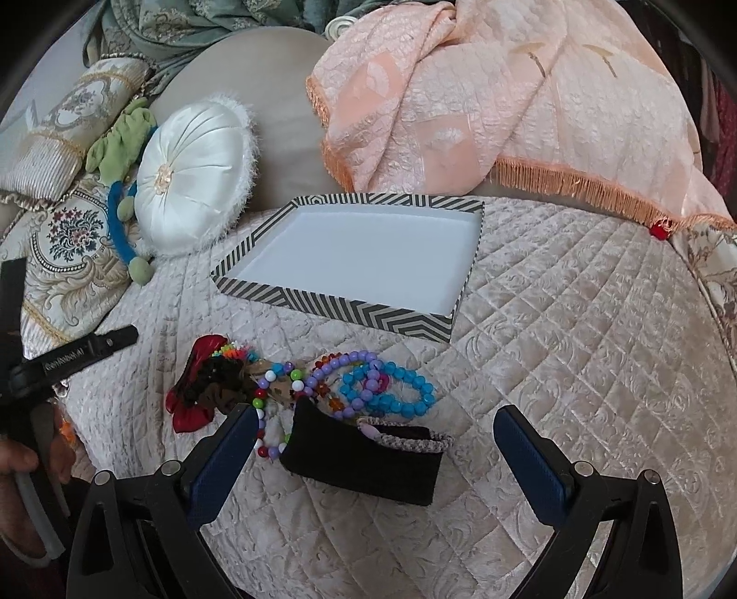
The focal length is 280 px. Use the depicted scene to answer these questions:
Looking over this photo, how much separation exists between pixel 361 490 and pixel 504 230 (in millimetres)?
368

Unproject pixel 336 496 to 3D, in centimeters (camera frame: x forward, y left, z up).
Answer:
(17.4, 2.5, -11.8)

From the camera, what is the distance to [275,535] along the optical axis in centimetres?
15.9

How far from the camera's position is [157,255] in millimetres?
541

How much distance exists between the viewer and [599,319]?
0.23 metres

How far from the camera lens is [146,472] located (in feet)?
0.67

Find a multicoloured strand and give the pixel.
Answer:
(265, 414)

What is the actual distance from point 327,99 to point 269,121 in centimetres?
14.3

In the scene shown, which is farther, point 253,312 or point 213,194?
point 213,194

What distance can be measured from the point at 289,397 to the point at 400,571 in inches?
6.24

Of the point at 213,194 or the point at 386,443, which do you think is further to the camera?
the point at 213,194

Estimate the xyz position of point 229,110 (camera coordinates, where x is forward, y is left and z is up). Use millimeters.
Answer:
(416, 302, 462)

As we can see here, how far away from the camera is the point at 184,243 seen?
0.49 meters

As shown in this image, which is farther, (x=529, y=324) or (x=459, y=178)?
(x=459, y=178)

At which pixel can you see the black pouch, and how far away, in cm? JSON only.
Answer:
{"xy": [354, 455], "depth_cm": 16.7}

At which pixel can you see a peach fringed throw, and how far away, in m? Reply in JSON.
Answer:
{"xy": [506, 101], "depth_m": 0.294}

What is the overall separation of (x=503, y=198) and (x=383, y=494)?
0.48 meters

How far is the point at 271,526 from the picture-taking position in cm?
16.4

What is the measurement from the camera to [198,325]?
34.2 centimetres

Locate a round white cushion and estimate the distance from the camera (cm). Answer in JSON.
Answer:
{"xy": [193, 180], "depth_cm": 42.7}

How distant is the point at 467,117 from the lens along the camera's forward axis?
34.0 centimetres
